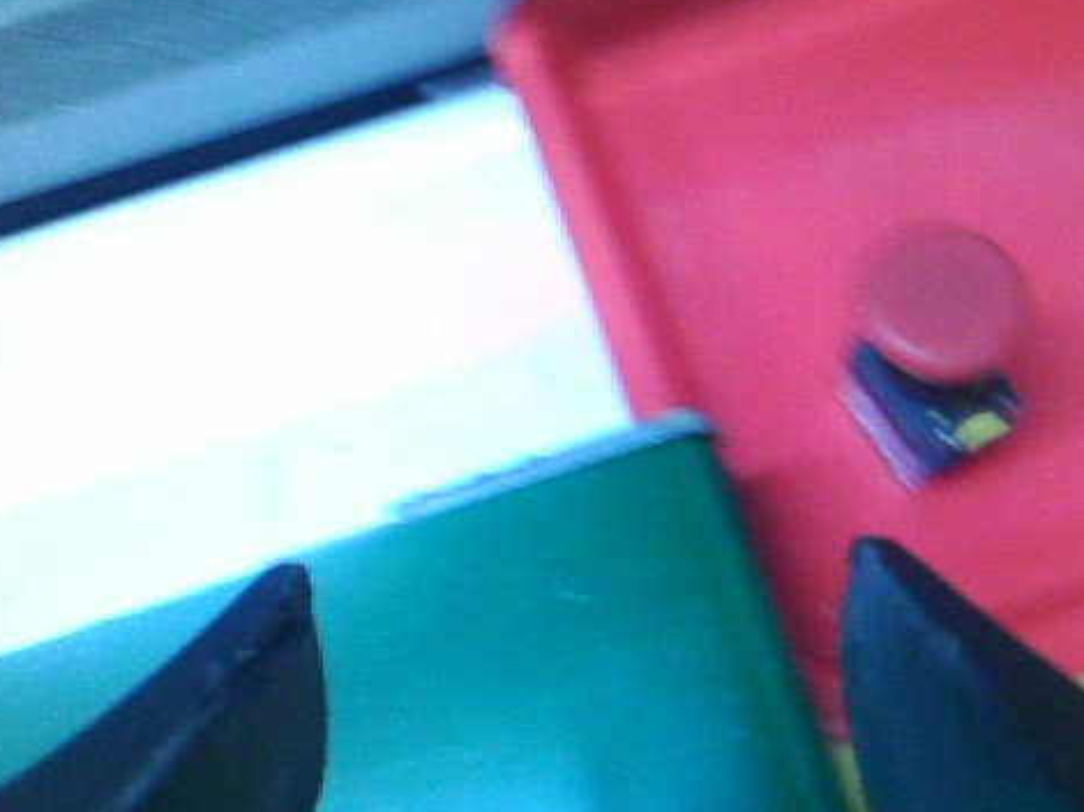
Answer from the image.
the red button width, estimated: 1.5 inches
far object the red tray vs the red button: the red tray
